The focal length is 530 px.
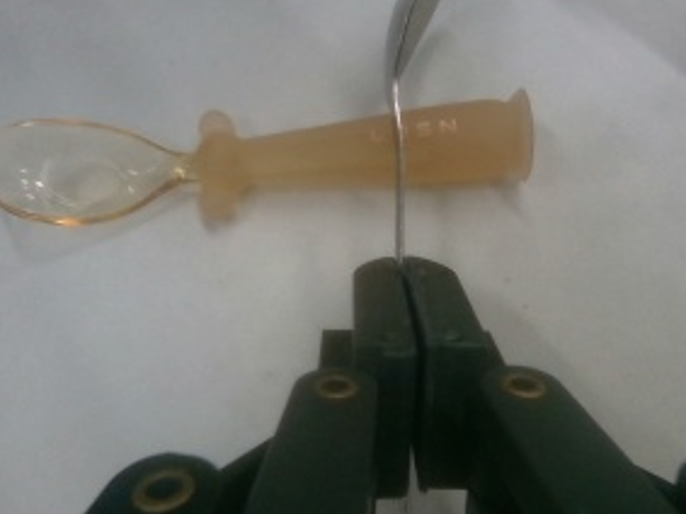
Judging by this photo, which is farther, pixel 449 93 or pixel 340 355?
pixel 449 93

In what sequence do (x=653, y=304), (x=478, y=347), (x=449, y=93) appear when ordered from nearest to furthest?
(x=478, y=347)
(x=653, y=304)
(x=449, y=93)

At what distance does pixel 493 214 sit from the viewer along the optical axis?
4.94 inches

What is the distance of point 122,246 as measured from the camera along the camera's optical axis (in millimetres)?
132

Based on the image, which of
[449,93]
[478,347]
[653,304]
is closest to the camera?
[478,347]

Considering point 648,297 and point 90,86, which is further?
point 90,86

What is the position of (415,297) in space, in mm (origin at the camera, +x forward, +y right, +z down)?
(85, 12, 7)

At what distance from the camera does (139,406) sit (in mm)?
114

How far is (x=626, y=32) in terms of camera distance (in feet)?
0.478

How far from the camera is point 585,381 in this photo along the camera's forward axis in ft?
0.349

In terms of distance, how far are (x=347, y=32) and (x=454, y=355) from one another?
116 mm

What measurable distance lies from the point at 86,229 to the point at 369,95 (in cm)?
8.2

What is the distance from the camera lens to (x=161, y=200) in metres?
0.137

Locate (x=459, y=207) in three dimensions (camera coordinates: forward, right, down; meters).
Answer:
(0.127, 0.028, -0.012)

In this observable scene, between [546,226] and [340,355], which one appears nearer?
[340,355]

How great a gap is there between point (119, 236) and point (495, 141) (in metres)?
0.094

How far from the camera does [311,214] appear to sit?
13.0 cm

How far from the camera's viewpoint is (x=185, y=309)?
12.3cm

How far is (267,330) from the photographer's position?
0.118 meters

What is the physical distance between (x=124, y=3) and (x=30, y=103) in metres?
0.045

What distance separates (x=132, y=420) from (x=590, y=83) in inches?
5.52

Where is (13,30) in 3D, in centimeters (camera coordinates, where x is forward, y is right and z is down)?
(17.0, -10.5, -7.2)

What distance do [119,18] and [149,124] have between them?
4.6cm
